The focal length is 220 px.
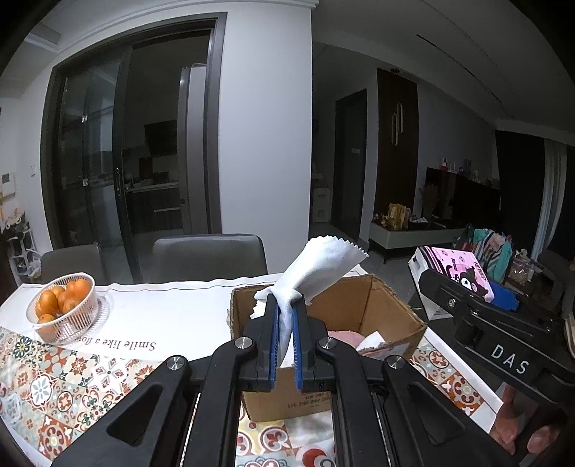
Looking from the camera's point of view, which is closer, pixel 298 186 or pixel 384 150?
pixel 298 186

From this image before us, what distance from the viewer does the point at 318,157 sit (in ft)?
12.32

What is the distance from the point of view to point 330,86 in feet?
9.35

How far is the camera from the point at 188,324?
1.437 feet

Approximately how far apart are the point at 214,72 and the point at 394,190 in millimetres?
2317

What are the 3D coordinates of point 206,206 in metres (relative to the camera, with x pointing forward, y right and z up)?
(1.413, -0.525, 0.256)

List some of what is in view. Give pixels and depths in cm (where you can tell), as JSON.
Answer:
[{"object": "desk", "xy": [173, 316], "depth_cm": 45.6}, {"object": "white cloth", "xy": [323, 266], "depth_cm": 12.7}, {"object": "open cardboard box", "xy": [363, 305], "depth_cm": 37.3}, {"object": "white wire basket", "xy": [68, 323]}]

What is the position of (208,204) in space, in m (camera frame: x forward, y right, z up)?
(1.371, -0.498, 0.262)

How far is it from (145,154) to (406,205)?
13.077 feet

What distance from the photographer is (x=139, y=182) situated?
3.02 metres

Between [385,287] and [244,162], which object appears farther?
[244,162]

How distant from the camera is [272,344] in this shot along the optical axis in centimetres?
8.1

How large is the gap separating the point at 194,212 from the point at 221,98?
811mm

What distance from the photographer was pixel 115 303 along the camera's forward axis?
46.8 centimetres

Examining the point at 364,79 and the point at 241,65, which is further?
the point at 364,79

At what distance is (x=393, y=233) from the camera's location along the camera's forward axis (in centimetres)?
218.7

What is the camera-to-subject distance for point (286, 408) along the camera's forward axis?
0.754 feet

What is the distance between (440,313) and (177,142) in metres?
1.72
